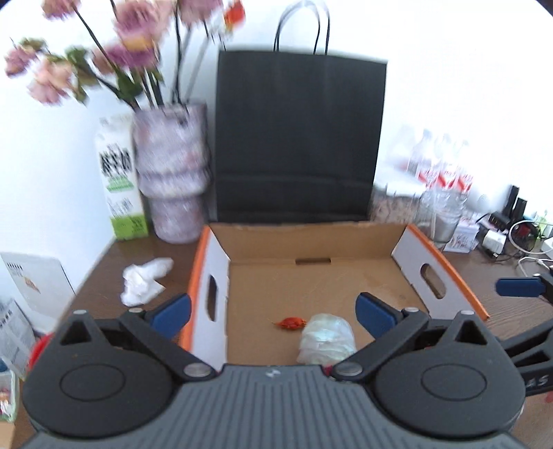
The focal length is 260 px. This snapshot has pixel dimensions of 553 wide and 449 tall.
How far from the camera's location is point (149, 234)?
0.471 m

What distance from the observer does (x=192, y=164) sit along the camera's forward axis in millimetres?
384

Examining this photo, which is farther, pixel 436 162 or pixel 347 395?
pixel 436 162

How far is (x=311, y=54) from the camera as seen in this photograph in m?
0.310

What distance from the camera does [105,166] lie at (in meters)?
0.377

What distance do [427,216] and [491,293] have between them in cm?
19.7

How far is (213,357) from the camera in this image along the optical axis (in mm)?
231

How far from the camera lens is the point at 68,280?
65.0 cm

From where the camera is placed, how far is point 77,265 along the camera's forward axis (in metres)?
0.617

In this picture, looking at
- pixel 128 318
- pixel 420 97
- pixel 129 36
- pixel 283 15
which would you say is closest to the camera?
pixel 128 318

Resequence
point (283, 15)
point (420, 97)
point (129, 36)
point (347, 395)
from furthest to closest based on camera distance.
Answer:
point (420, 97)
point (283, 15)
point (129, 36)
point (347, 395)

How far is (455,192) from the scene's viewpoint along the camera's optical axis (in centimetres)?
47.7

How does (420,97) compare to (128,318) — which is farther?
(420,97)

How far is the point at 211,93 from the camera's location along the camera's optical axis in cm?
41.5

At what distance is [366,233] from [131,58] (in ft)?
1.388

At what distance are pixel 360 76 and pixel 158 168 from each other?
33.5cm

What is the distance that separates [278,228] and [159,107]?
0.257 m

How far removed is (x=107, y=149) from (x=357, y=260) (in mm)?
476

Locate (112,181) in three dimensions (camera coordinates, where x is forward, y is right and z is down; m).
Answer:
(0.394, -0.291, -0.091)

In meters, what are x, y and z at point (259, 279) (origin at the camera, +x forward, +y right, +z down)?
(0.375, -0.022, 0.071)

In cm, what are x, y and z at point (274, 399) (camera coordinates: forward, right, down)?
(4.8, 0.0, 3.7)

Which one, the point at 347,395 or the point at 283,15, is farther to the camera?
the point at 283,15

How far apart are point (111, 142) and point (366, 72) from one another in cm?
42.7
